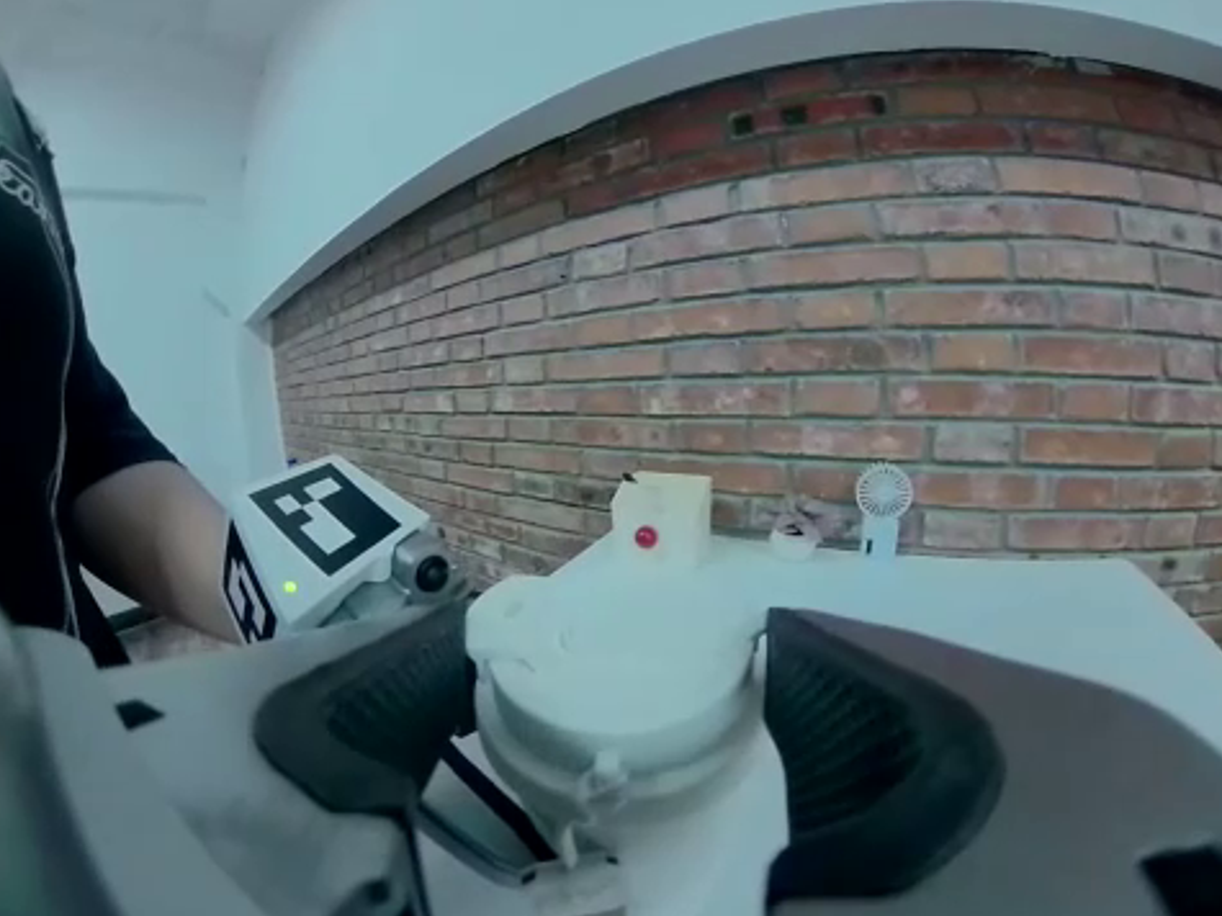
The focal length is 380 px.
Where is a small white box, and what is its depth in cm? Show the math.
Position in the image: (662, 508)
Endpoints: (613, 516), (708, 522)
Apparent size = sqrt((708 - 613)^2 + (522 - 516)^2) = 95 px
Actual size ≈ 12.6 cm
Depth = focal length * actual size / apparent size = 380 * 12.6 / 95 = 50.4 cm
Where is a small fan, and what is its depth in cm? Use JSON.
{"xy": [883, 495], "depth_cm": 42.4}
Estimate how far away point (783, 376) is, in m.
0.509
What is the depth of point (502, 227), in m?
0.724
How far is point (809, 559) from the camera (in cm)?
46.5
